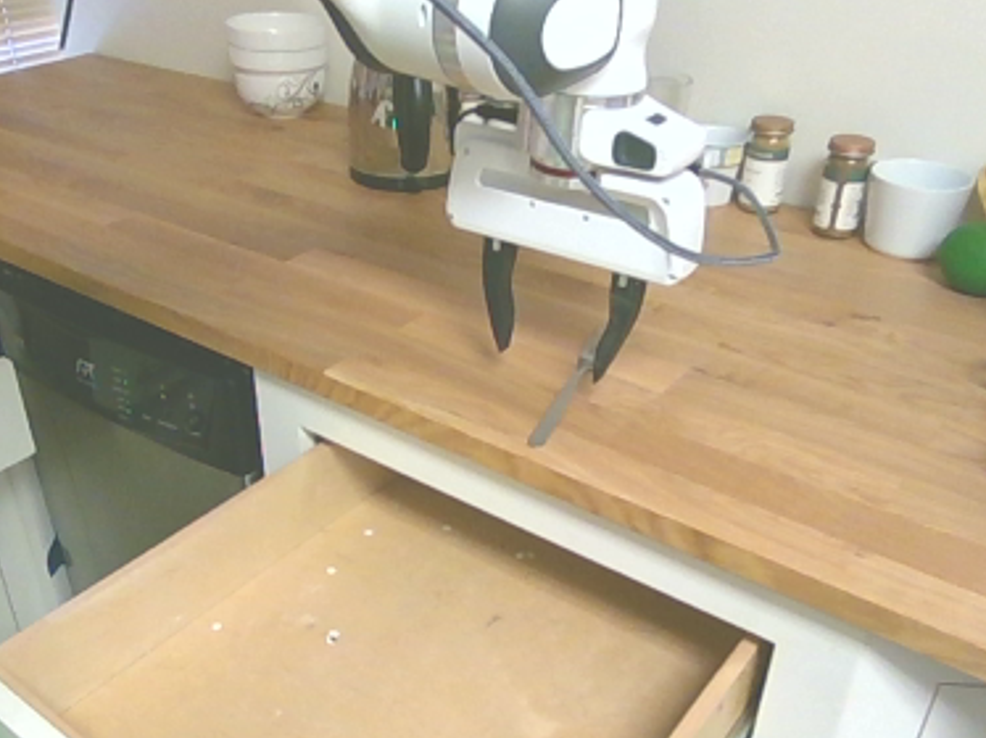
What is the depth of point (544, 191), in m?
0.744
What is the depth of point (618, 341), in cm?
77.3
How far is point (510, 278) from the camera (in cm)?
80.1
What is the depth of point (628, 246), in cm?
71.8
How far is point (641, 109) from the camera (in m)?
0.693
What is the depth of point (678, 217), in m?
0.681
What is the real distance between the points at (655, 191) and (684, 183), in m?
0.021
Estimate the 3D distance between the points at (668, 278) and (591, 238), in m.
0.062
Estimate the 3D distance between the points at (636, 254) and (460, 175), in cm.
15.2
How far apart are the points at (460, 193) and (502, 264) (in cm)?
6.3
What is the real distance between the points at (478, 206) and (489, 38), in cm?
20.4
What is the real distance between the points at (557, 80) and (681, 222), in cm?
13.8
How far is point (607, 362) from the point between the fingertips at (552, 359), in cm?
5.5
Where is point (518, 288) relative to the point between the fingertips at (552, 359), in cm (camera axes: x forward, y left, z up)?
-0.1, 2.7, 5.6
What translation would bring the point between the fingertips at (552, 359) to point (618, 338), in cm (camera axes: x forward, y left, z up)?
-4.9, -4.2, 1.3
